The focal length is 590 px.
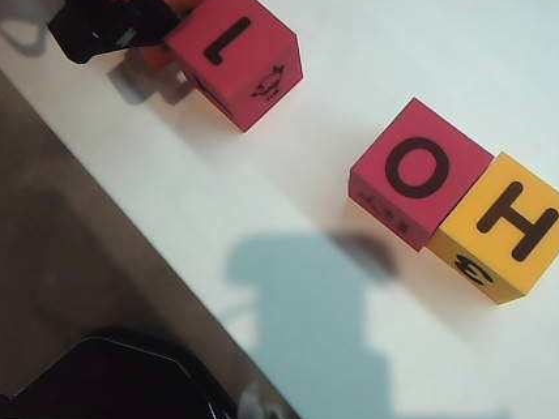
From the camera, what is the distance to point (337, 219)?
33.2 centimetres

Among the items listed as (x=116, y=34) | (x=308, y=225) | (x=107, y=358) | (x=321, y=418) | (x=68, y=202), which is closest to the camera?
(x=116, y=34)

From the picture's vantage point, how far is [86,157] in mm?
357

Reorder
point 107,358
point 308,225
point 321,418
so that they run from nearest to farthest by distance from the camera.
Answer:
point 321,418
point 308,225
point 107,358

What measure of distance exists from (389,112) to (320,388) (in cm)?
16.0

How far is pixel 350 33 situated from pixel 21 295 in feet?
3.065

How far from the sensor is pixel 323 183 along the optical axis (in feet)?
1.111

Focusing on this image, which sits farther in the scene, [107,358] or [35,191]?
[35,191]

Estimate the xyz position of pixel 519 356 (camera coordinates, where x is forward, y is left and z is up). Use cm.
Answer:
(30.5, -12.5, -7.7)

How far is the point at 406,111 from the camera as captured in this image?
290mm

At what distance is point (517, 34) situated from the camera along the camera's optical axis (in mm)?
350

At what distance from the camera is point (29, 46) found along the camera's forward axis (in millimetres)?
380

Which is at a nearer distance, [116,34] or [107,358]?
[116,34]

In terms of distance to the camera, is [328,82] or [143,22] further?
[328,82]

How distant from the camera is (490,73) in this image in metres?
0.345

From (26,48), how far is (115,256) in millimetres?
755

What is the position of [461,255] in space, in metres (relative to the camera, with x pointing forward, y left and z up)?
(0.285, -0.089, -0.022)

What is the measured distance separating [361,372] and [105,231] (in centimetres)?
87.9

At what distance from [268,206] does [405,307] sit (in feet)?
0.309

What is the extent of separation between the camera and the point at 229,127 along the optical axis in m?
0.353

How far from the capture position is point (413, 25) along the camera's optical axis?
0.358 metres

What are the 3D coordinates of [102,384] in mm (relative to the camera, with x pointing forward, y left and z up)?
(934, 268, -266)

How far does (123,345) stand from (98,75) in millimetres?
662
